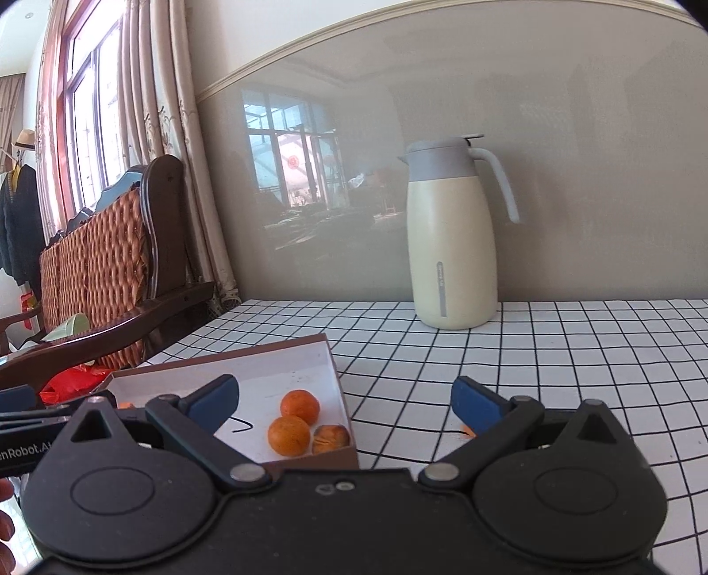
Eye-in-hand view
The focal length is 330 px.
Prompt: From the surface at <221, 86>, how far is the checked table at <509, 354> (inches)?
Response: roughly 32.6 in

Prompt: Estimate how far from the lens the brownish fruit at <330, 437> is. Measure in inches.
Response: roughly 10.1 in

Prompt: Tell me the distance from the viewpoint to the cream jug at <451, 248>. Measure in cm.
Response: roughly 42.3 cm

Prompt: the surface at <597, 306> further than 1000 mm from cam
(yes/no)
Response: no

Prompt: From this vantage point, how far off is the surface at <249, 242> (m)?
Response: roughly 0.765 m

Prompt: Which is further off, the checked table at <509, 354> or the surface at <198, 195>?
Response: the surface at <198, 195>

